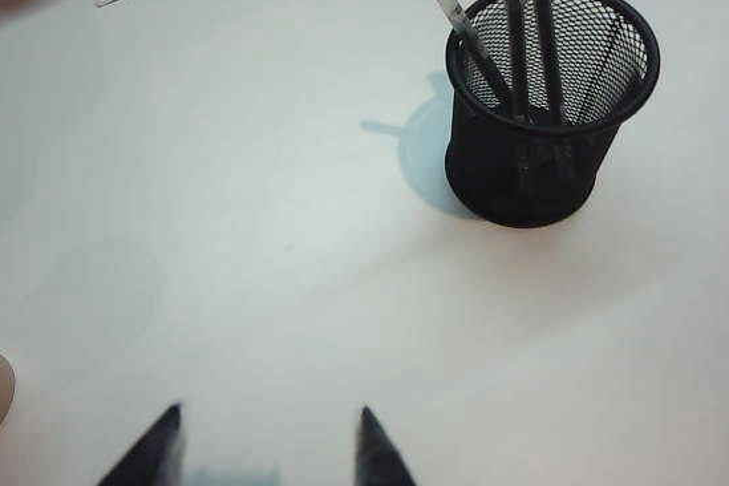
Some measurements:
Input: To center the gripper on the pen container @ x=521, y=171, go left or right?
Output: Easy: right.
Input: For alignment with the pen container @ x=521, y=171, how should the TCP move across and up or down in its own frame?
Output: It's 10.2 cm right and 5.6 cm down.
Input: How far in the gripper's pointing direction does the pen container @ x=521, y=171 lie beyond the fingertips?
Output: It's 19.8 cm.
